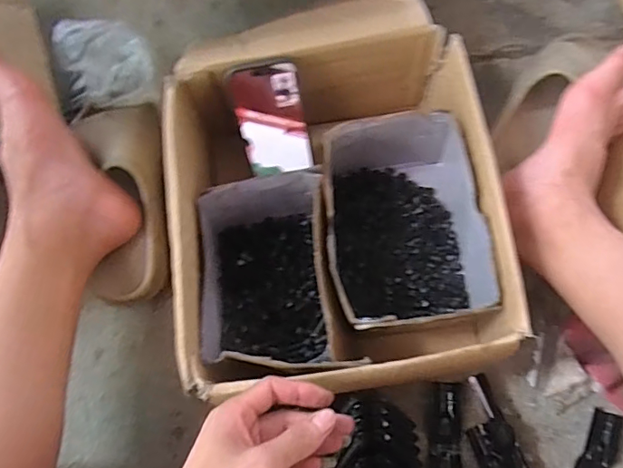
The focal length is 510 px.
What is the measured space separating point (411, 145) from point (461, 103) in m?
0.080

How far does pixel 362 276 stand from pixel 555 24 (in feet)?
1.436

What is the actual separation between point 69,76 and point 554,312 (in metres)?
0.625

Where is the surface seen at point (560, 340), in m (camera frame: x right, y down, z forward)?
(0.268, 0.115, 0.523)

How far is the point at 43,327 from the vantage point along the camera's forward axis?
1.527ft

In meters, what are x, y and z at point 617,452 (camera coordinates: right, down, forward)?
(0.319, 0.227, 0.497)

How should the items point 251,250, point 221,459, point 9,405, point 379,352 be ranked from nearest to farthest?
point 221,459 → point 9,405 → point 379,352 → point 251,250

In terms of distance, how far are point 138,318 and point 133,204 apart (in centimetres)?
12.7

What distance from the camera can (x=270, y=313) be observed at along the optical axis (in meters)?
0.529

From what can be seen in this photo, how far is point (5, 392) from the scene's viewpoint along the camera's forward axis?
1.383 ft

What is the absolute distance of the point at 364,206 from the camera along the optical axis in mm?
577

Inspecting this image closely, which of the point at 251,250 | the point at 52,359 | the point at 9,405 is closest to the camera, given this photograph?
the point at 9,405

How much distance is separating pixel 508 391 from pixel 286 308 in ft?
0.835

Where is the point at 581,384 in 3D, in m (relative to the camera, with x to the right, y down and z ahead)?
(0.280, 0.155, 0.498)

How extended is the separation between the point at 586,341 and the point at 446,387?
153 mm

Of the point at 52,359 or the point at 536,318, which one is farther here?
the point at 536,318

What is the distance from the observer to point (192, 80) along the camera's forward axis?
515mm

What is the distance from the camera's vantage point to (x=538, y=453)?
0.503 metres

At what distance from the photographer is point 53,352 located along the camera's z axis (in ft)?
1.529

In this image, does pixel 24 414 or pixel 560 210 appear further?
pixel 560 210

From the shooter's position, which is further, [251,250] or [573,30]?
[573,30]

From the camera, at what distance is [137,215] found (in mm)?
564

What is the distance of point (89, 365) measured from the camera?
0.567 m
